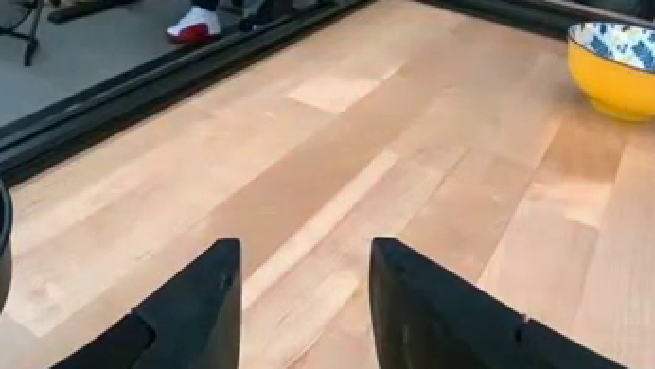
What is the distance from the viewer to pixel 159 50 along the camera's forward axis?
274.6 centimetres

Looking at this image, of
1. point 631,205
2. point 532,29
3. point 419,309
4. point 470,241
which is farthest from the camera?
point 532,29

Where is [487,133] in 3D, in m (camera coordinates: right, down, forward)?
(0.121, -0.040, 0.494)

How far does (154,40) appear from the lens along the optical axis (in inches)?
110.88

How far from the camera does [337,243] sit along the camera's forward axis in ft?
1.15

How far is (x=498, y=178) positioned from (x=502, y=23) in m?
0.36

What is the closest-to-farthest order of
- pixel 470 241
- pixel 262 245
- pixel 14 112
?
pixel 262 245 < pixel 470 241 < pixel 14 112

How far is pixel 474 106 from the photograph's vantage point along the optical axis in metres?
0.53

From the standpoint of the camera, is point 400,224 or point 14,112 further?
point 14,112

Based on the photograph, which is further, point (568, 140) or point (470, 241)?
point (568, 140)

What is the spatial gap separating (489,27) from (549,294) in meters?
0.45

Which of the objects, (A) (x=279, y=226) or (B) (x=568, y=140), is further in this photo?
(B) (x=568, y=140)

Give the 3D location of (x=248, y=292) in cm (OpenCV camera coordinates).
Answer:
(-4.0, 5.4, 30.6)

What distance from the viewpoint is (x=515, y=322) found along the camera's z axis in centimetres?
7.7

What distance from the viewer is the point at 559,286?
0.35m

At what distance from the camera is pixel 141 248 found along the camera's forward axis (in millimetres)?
316

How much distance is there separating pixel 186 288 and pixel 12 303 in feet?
0.77

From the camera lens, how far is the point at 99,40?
107.07 inches

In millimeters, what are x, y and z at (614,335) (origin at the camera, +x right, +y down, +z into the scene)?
(139, 74, 328)

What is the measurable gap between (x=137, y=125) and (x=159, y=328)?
1.224 feet

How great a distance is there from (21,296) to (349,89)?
0.32 m

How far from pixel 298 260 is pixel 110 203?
0.11 metres

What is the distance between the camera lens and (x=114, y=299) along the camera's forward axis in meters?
0.28
